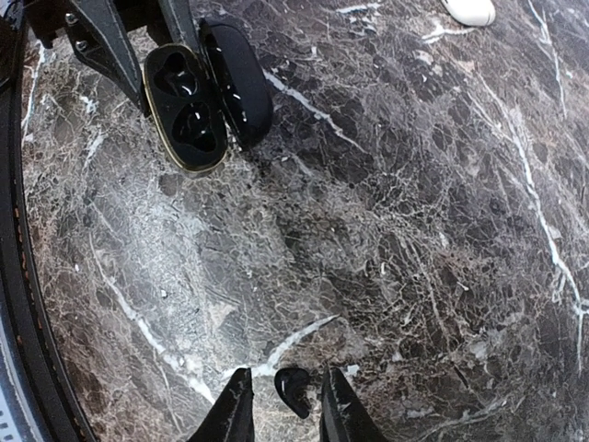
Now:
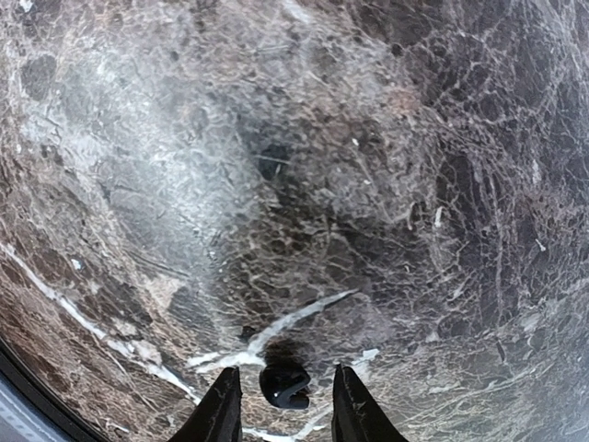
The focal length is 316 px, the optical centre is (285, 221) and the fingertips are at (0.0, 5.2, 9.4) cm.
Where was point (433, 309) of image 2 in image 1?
[392, 332]
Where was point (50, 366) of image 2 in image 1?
[96, 384]
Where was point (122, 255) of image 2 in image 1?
[199, 288]
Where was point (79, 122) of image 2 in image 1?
[192, 211]
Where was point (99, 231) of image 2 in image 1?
[188, 272]
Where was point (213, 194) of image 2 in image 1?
[260, 255]
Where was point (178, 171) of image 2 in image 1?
[243, 241]
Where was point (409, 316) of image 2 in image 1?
[375, 337]
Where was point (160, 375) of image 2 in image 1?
[197, 388]
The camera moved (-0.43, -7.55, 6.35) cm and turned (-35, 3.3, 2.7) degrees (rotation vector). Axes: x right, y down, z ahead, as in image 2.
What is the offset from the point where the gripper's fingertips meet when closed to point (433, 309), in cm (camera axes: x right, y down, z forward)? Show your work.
Match in image 1: (392, 332)
Lens distortion: noticeable, but triangulation still works here
Without the rotation = (392, 332) rotated by (35, -3.3, -2.7) degrees = (370, 128)
Parallax in y = 128 - 309 = -181 px
Pixels from centre = 128 - 221 = -93 px
Depth = (focal length * move down - pixels from centre * move ahead) / parallax = (316 * (-7.55) - (-93) * 6.35) / (-181) = (-2385.8 - (-590.55)) / (-181) = -1795.25 / (-181) = 9.9 cm
Right of the camera: about 5.2 cm
Down from the camera: about 3.1 cm
From the fingertips = (right, down, depth) - fingertips = (5.2, 3.1, 9.9) - (0.0, 5.2, 9.4) = (5.2, -2.1, 0.5) cm
If I closed now, would that point be between the fingertips? no
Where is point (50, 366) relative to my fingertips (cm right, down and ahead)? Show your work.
Match in image 1: (96, 384)
Lens distortion: noticeable, but triangulation still works here
Without the rotation = (96, 384) rotated by (35, -3.3, -2.7) degrees = (96, 188)
Parallax in y = 188 - 366 = -178 px
Pixels from centre = 188 - 221 = -33 px
Depth = (focal length * move down - pixels from centre * move ahead) / parallax = (316 * (-7.55) - (-33) * 6.35) / (-178) = (-2385.8 - (-209.55)) / (-178) = -2176.25 / (-178) = 12.2 cm
Right of the camera: about -12.4 cm
Down from the camera: about 7.6 cm
From the fingertips = (right, down, depth) - fingertips = (-12.4, 7.6, 12.2) - (0.0, 5.2, 9.4) = (-12.4, 2.4, 2.8) cm
If I closed now, would that point be between the fingertips? no
